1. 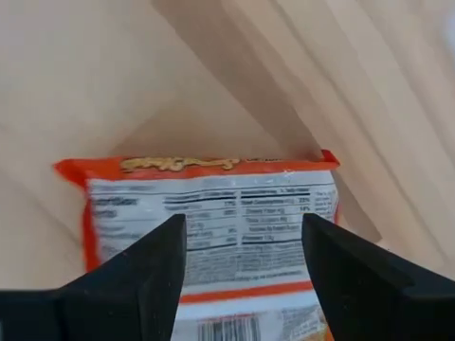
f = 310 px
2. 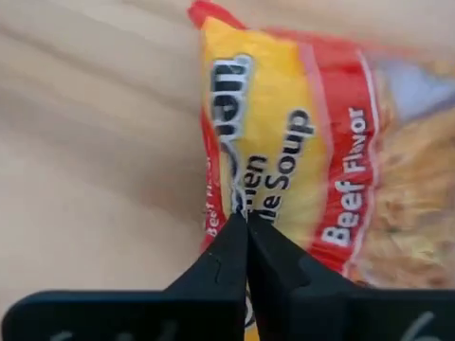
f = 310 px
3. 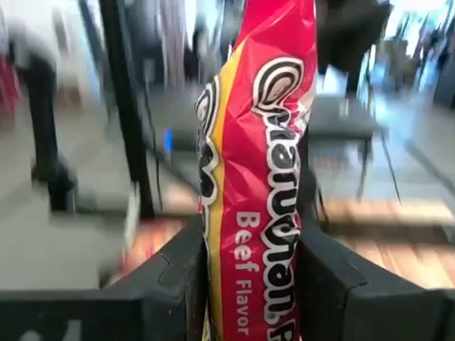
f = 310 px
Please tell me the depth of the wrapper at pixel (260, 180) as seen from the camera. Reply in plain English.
It's 8.3 centimetres away.

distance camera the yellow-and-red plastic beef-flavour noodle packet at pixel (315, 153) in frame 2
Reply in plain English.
Estimated at 10.0 centimetres.

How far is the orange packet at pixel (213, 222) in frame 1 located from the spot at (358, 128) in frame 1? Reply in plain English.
10.4 centimetres or so.

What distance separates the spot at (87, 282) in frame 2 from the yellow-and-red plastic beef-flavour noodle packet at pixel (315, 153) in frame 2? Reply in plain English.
It comes to 12.7 centimetres.

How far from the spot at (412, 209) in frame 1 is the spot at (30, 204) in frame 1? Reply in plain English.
About 22.7 centimetres, straight-line.

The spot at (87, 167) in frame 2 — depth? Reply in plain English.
About 14.7 centimetres from the camera.

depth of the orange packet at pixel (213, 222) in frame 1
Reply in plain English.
14.4 centimetres, roughly.

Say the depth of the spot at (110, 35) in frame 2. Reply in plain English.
14.3 centimetres or so.

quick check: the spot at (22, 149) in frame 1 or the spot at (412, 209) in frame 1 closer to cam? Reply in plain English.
The spot at (22, 149) in frame 1 is nearer the lens.

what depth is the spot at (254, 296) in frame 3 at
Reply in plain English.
Depth: 8.4 centimetres.

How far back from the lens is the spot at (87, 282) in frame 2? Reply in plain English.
Close to 15.1 centimetres.

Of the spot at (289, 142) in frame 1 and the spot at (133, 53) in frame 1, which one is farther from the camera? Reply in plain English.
The spot at (289, 142) in frame 1 is the farther one.

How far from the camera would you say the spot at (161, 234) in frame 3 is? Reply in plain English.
Close to 72.3 centimetres.

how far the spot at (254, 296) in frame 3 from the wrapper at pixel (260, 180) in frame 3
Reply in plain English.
Around 3.2 centimetres, point to point.

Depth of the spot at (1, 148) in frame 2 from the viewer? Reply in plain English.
Depth: 14.8 centimetres.

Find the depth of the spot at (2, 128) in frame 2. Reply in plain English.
I'd say 14.7 centimetres.

